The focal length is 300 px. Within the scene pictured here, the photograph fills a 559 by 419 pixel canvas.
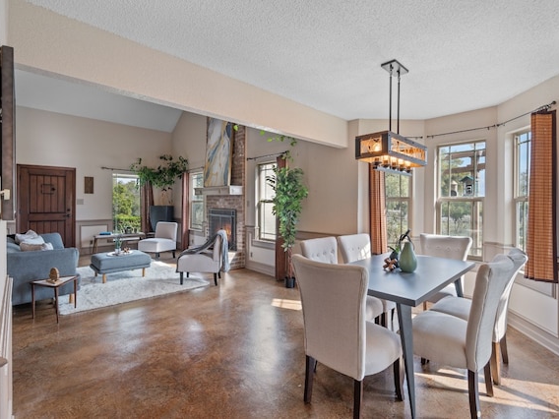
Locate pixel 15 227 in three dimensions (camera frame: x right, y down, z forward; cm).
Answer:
(-567, 39, 662)

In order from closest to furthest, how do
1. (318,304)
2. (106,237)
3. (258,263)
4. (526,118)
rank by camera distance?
(318,304)
(526,118)
(258,263)
(106,237)

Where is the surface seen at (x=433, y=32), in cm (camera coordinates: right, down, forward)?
(111, -128, 215)

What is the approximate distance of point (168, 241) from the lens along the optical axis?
7.14 m

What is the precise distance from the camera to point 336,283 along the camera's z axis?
1743 millimetres

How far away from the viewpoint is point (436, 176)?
14.0 feet

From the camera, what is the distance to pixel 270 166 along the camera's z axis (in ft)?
18.8

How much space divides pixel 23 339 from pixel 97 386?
54.3 inches

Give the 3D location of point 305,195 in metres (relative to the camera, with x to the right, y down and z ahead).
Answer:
(0.42, -0.23, 4.80)

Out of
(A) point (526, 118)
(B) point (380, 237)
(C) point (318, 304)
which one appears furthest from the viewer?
(B) point (380, 237)

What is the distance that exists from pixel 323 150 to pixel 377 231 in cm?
153

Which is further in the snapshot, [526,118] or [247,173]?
[247,173]

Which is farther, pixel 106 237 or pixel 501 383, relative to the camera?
pixel 106 237

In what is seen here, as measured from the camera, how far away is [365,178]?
14.4 ft

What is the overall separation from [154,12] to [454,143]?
3844 millimetres

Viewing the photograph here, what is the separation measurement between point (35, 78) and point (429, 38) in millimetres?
7523

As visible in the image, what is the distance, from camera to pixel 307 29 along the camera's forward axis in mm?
2175

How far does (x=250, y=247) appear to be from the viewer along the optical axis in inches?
237

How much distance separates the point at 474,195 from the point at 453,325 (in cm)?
253

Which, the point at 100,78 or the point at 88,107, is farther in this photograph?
the point at 88,107

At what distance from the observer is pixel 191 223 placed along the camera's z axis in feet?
26.9

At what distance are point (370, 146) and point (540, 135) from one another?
1.84 meters

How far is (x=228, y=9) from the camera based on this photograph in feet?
6.45
